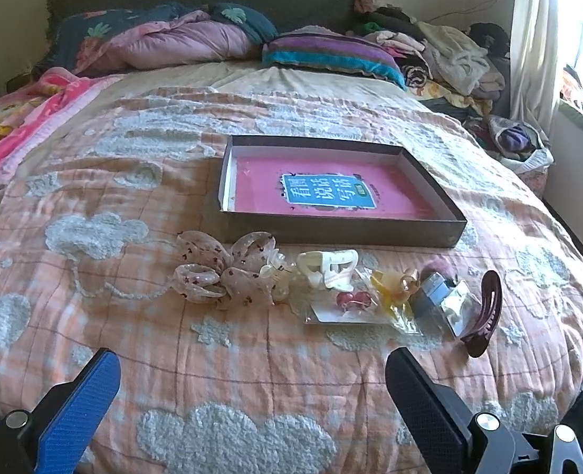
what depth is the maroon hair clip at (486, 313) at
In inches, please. 11.8 inches.
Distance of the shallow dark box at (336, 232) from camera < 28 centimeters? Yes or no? No.
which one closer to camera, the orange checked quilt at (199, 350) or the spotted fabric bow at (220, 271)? The orange checked quilt.
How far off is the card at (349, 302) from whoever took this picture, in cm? 29.2 centimeters.
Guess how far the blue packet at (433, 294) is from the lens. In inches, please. 11.4 inches.
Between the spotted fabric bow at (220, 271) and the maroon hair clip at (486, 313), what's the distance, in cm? 28.3 centimeters.
